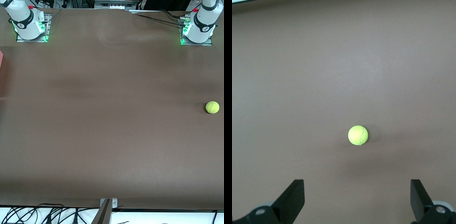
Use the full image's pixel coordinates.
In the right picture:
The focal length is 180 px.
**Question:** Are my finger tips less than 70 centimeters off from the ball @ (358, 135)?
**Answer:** Yes

